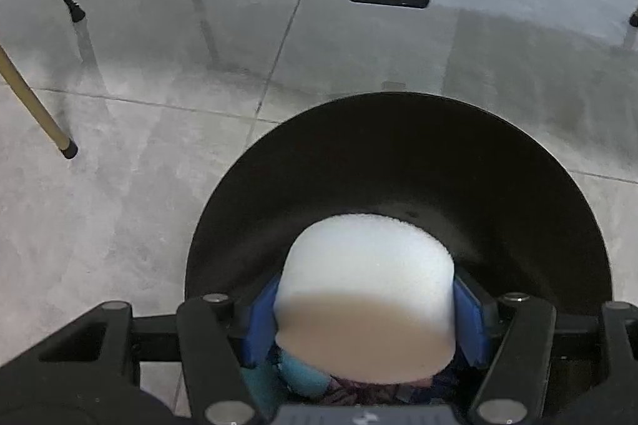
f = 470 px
Question: gripper aperture needed for the white cylindrical foam block? I need it in m.
Answer: 0.050 m wide.

Question: Is the round black plastic waste bin or is the white cylindrical foam block the farther one from the camera?
Answer: That's the round black plastic waste bin.

